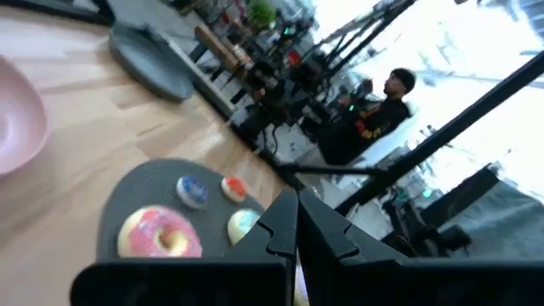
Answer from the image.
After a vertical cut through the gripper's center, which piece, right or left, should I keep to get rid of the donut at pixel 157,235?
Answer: right
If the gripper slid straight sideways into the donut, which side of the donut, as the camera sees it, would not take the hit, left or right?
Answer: left
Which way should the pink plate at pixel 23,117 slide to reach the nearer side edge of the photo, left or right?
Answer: left
